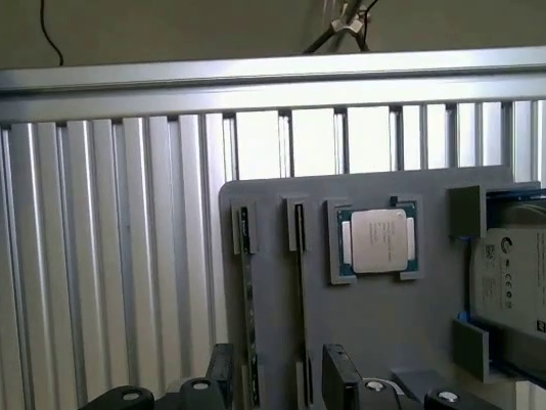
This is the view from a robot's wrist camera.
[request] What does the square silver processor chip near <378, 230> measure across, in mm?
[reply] 38 millimetres
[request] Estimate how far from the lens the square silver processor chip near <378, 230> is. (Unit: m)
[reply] 0.269 metres
